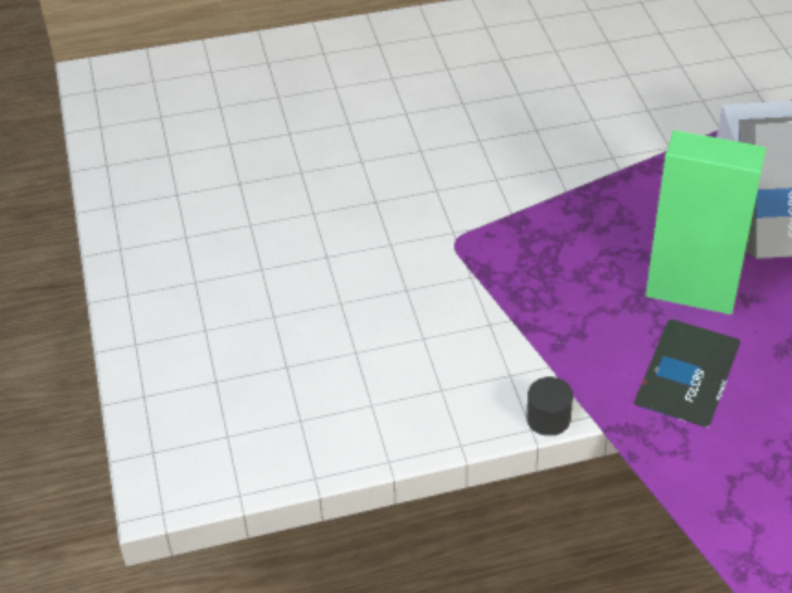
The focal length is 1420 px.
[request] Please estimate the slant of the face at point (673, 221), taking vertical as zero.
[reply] around 0°
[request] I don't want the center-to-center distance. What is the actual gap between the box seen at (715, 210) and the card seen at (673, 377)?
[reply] around 17 millimetres
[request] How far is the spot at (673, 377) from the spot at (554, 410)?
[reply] around 103 millimetres
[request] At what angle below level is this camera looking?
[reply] around 47°
